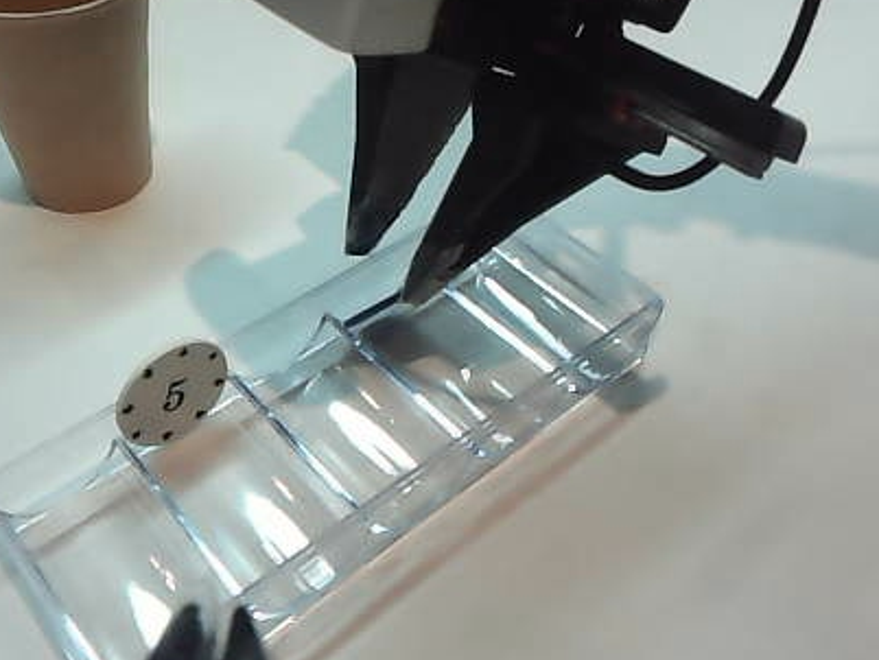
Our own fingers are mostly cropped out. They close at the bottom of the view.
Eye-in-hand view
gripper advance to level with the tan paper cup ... 253 mm.
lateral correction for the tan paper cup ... Left.
